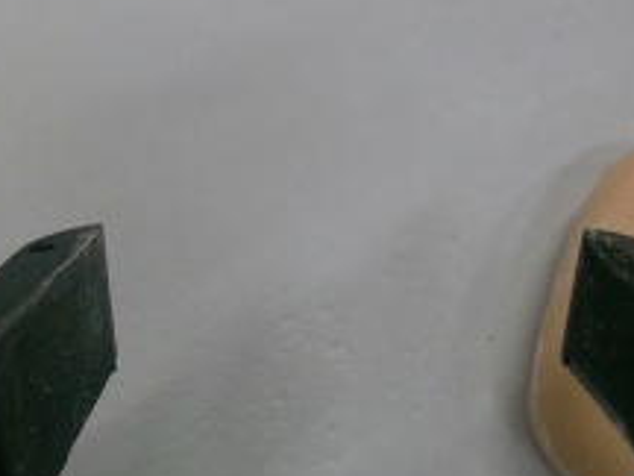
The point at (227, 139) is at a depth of 16cm.
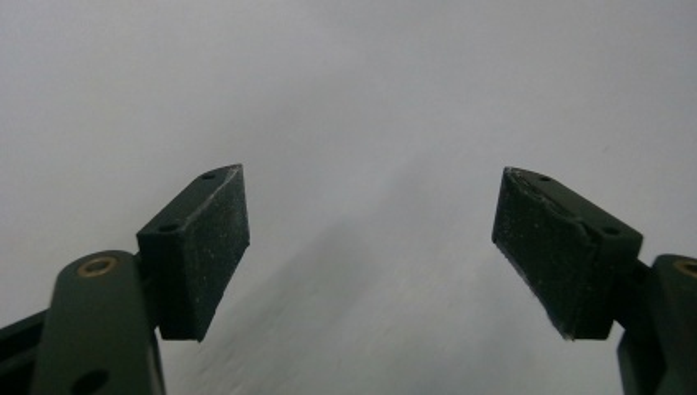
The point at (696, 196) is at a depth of 16cm.
